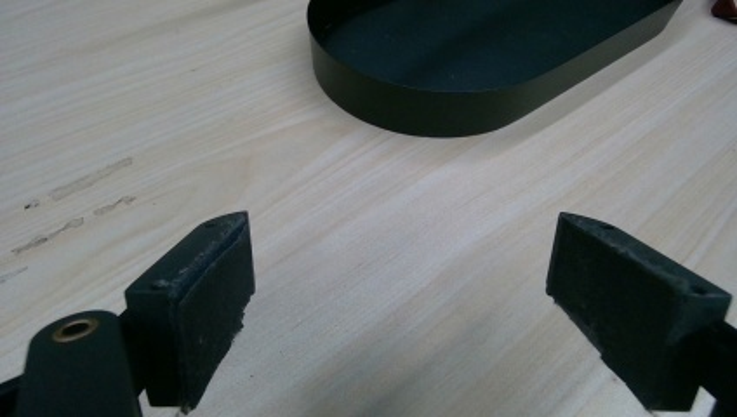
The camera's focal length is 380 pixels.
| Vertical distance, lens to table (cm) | 14.9 |
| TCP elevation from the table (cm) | 5.1 |
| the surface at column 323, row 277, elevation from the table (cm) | 0.0 |
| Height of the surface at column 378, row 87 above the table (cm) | 2.5 |
